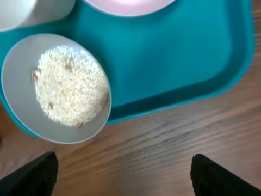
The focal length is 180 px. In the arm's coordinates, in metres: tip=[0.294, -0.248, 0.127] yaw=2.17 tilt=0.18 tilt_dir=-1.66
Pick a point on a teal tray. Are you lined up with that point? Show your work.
Teal tray: at (184, 60)
Spot straight below the gripper: (138, 91)
Gap right in the image: about 0.050 m
Gap up in the image: about 0.039 m
Image right, in the arm's axes = (cos(yaw), sin(yaw)) = (cos(2.17), sin(2.17)) = (-0.564, 0.826)
Image up, in the arm's axes = (-sin(yaw), cos(yaw)) = (-0.826, -0.564)
Move = gap right * image right + gap up * image up = 0.050 * (-0.564, 0.826) + 0.039 * (-0.826, -0.564) = (-0.060, 0.019) m
New position = tip + move = (0.294, -0.248) + (-0.060, 0.019) = (0.234, -0.229) m
Length of the move = sqrt((-0.060)^2 + 0.019^2) = 0.063 m
Lined up (within 0.02 m)? 0.063 >= 0.02, so no
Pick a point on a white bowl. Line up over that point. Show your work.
White bowl: at (56, 89)
Spot straight below the gripper: (138, 91)
Gap right in the image: about -0.098 m
Gap up in the image: about 0.002 m
Image right, in the arm's axes = (cos(yaw), sin(yaw)) = (cos(2.17), sin(2.17)) = (-0.564, 0.826)
Image up, in the arm's axes = (-sin(yaw), cos(yaw)) = (-0.826, -0.564)
Move = gap right * image right + gap up * image up = -0.098 * (-0.564, 0.826) + 0.002 * (-0.826, -0.564) = (0.054, -0.082) m
New position = tip + move = (0.294, -0.248) + (0.054, -0.082) = (0.348, -0.330) m
Length of the move = sqrt(0.054^2 + (-0.082)^2) = 0.098 m
Already lined up (within 0.02 m)? 0.098 >= 0.02, so no
